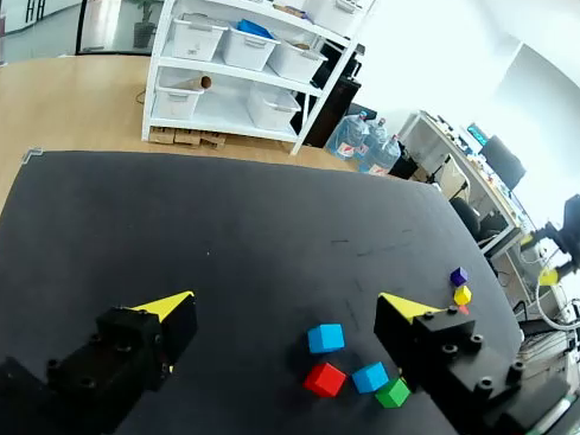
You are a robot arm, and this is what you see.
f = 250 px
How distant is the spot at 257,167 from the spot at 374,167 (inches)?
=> about 72.1 in
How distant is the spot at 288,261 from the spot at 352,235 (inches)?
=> about 6.0 in
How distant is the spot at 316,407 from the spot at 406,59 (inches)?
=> about 108.5 in
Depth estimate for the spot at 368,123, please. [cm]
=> about 213.7 cm
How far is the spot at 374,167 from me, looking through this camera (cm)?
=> about 206.1 cm
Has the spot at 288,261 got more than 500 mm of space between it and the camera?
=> nope
